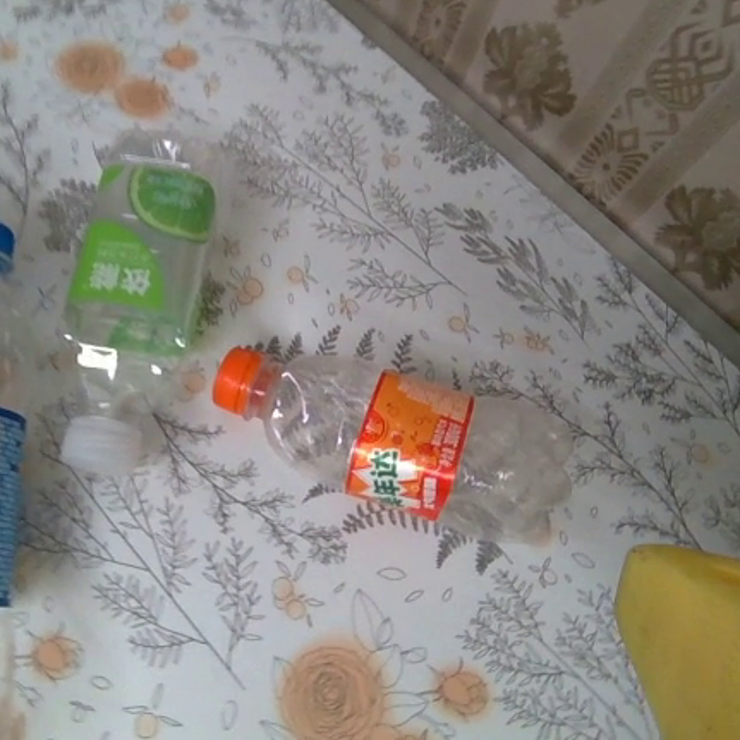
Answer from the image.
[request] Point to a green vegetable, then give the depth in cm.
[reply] I don't see the green vegetable anywhere in the frame.
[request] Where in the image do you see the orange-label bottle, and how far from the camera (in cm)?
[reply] (412, 440), 27.2 centimetres
